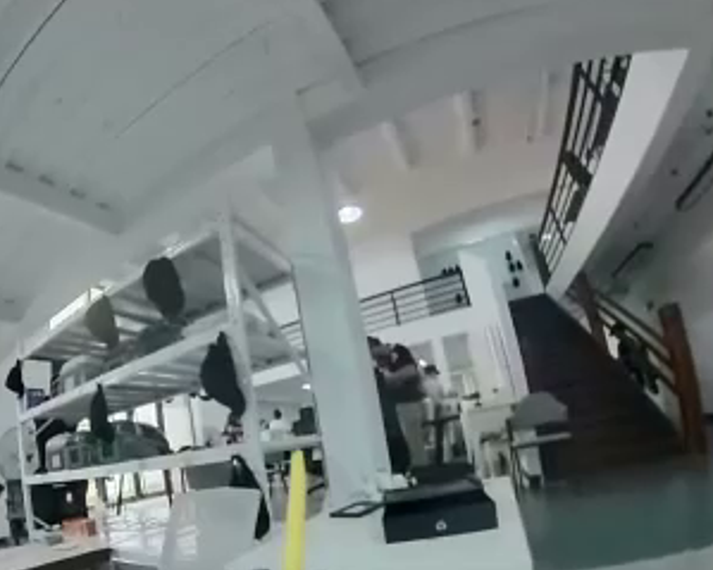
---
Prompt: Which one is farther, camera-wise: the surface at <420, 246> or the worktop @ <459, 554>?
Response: the surface at <420, 246>

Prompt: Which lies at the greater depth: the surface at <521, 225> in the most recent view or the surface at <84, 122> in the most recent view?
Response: the surface at <521, 225> in the most recent view

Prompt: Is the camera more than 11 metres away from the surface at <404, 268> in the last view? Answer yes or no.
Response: no

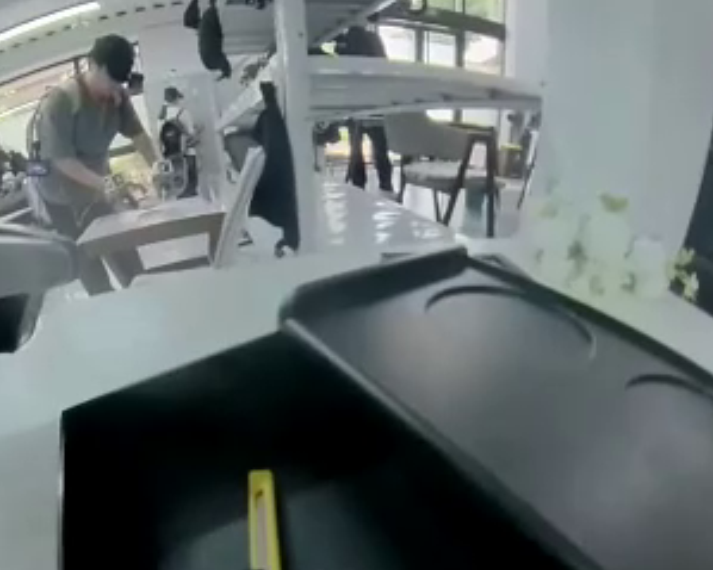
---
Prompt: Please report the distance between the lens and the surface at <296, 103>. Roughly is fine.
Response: approximately 0.5 metres

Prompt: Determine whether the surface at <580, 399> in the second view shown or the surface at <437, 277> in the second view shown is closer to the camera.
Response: the surface at <580, 399> in the second view shown

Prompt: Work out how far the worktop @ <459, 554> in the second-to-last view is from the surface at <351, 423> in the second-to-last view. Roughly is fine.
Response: approximately 0.9 metres

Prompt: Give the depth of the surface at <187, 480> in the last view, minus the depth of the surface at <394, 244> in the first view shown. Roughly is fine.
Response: -6.7 metres

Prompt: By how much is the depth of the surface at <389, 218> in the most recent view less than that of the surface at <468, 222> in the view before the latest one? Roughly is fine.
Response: 5.3 metres

